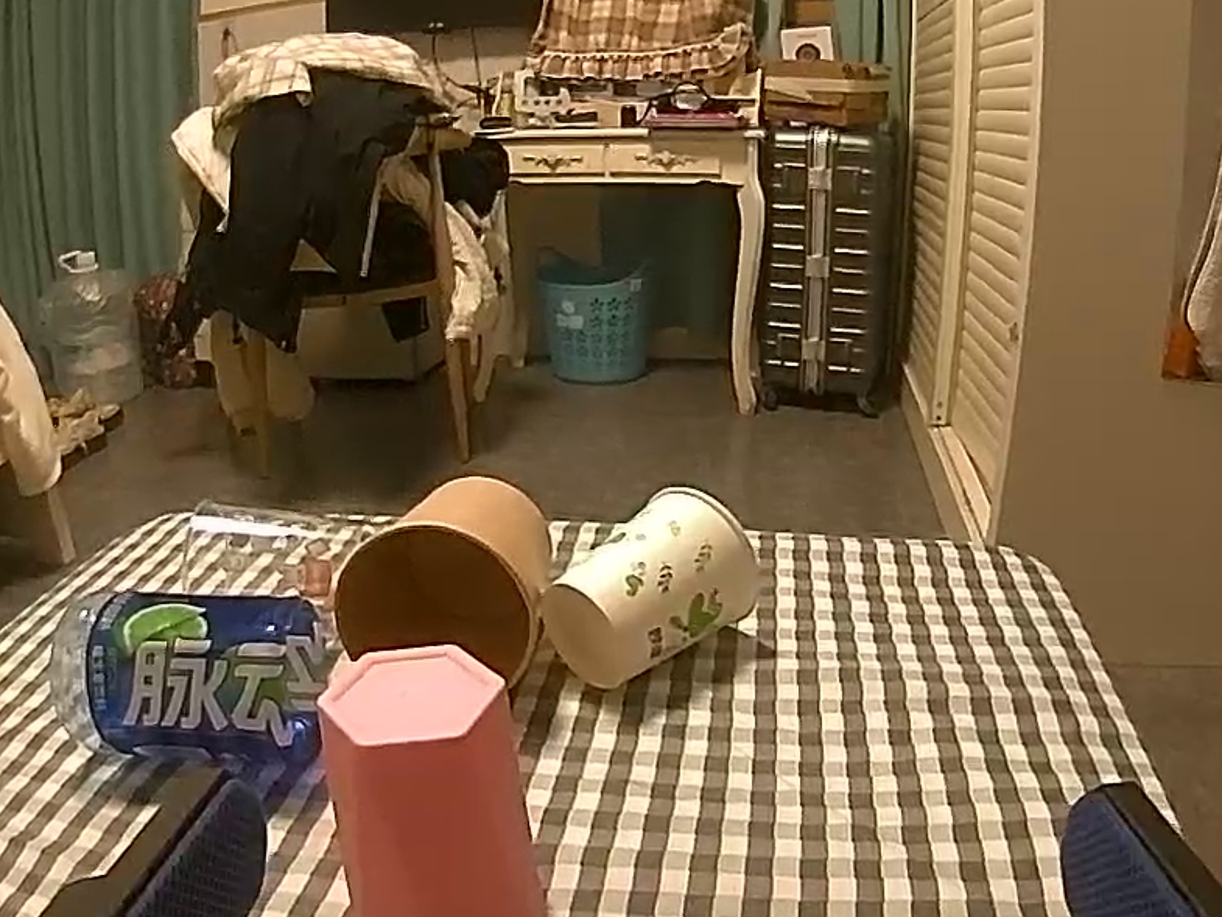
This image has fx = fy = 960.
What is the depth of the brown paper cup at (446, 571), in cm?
41.4
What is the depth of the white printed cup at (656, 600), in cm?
42.0
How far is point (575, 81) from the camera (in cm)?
236.5
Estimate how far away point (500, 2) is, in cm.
246.8
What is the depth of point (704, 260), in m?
2.62
